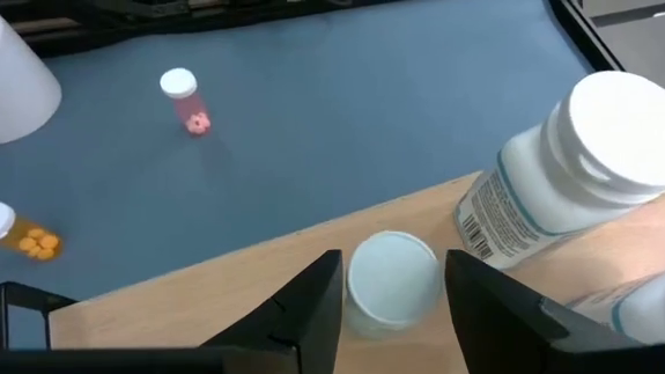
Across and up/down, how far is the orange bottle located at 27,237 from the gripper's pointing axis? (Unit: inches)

It's 10.1 in left and 2.4 in down.

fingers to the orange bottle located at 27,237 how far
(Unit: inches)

That's about 12.0 in.

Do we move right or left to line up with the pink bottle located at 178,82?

Confirmed: left.

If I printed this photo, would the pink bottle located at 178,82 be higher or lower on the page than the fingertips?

The pink bottle located at 178,82 is higher in the photo.

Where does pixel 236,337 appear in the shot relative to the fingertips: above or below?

In the shot, pixel 236,337 is below the fingertips.

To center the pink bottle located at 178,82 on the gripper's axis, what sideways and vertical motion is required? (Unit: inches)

It's 6.3 in left and 1.7 in up in the gripper's frame.

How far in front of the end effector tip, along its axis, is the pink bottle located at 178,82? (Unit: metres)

Around 0.221 m forward.

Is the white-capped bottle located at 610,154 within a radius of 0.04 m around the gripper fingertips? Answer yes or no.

no

